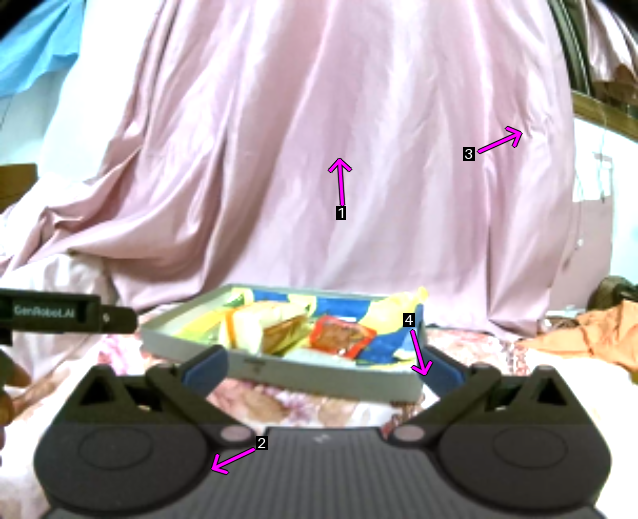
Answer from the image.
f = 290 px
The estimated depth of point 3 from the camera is 0.459 m.
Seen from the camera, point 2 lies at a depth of 0.043 m.
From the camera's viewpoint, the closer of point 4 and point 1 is point 4.
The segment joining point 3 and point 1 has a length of 0.393 m.
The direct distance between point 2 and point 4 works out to 0.095 m.
